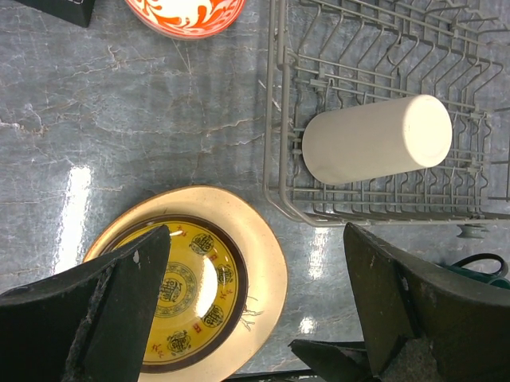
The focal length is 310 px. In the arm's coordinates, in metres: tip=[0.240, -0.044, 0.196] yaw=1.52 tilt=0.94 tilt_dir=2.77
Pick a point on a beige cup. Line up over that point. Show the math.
Beige cup: pixel (385, 138)
Where the gripper would land: (190, 210)
Offset right in the image ≈ 0.142 m
Offset up in the image ≈ 0.062 m
Image right, in the arm's axes = (cos(yaw), sin(yaw)) = (cos(1.52), sin(1.52)) = (0.051, 0.999)
Image up, in the arm's axes = (-sin(yaw), cos(yaw)) = (-0.999, 0.051)
Move = offset right × image right + offset up × image up = 0.142 × (0.051, 0.999) + 0.062 × (-0.999, 0.051) = (-0.055, 0.145) m
New position = tip + move = (0.240, -0.044) + (-0.055, 0.145) = (0.185, 0.101) m
Distance to move = √((-0.055)² + 0.145²) = 0.155 m
Lined up before the move (within 0.02 m)? 0.155 ≥ 0.02, so no
